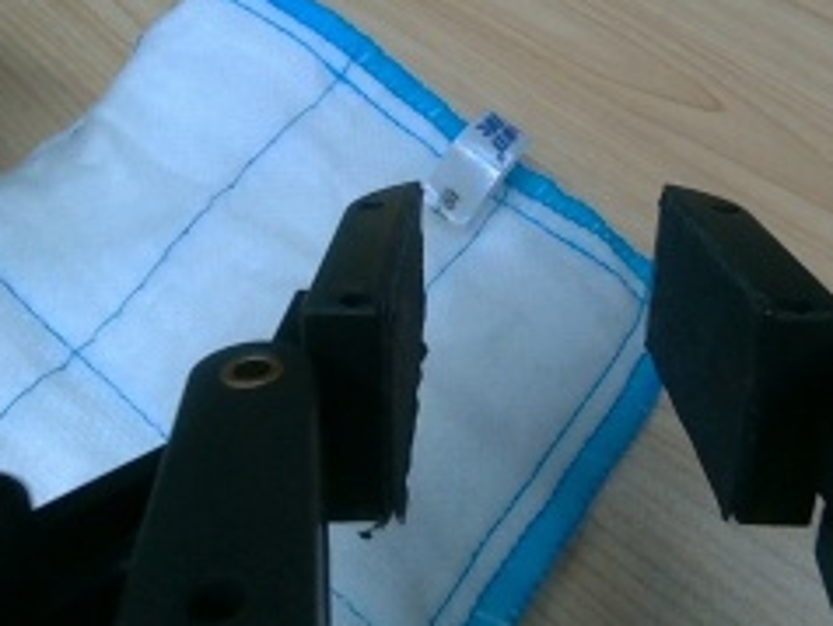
Q1. Width across the small sewn label, please.
A1. 1.2 centimeters.

Q2. How long is the small sewn label please?
A2. 2.4 centimeters.

Q3. I want to know how far the small sewn label is from the camera.
A3. 15.8 centimeters.

